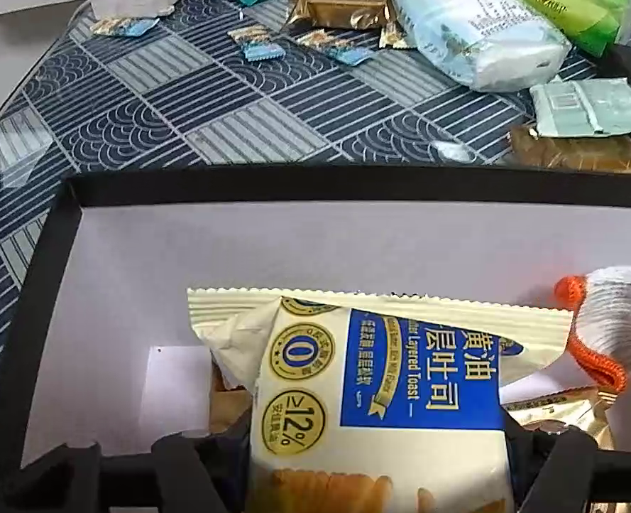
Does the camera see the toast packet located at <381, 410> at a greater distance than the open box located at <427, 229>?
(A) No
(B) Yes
A
